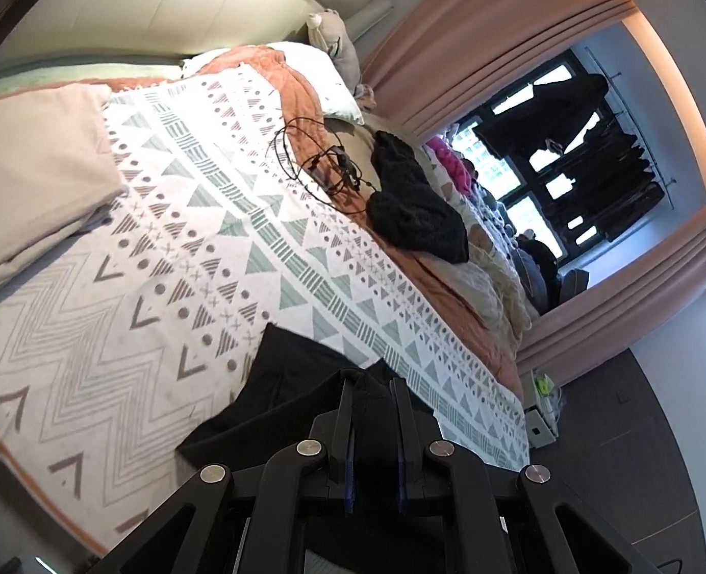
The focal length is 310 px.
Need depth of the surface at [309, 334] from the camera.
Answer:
about 1.7 ft
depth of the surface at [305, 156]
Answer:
about 2.7 ft
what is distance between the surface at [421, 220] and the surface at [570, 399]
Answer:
about 5.7 ft
